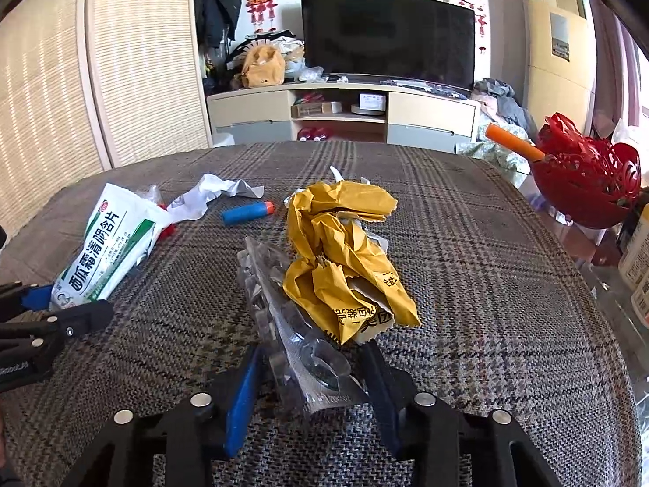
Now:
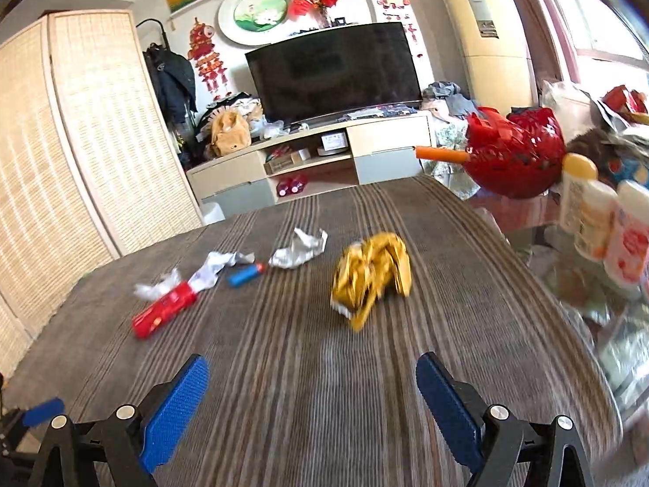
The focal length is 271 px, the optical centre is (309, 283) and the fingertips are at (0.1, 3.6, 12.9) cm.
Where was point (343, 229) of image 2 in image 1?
[389, 188]
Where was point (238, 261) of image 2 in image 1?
[241, 192]
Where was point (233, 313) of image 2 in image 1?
[217, 262]
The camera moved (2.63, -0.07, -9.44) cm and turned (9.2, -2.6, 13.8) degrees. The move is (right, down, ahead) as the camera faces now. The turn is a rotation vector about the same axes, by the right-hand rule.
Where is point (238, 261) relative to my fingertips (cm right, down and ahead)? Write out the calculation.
Same point in image 1: (241, 192)
Lens distortion: small
Without the rotation = (241, 192) rotated by (-9.2, 2.6, -13.8) degrees = (242, 255)
Disparity in y = 255 - 261 = -6 px, too small to triangulate
Depth by eye ~ 35.5 cm
Right of the camera ~ -9.6 cm
Down from the camera ~ -3.1 cm
Offset = (right, down, depth) - fingertips = (-9.6, -3.1, 35.5) - (0.1, 3.6, 12.9) = (-9.7, -6.7, 22.6) cm
Between the fingers? no
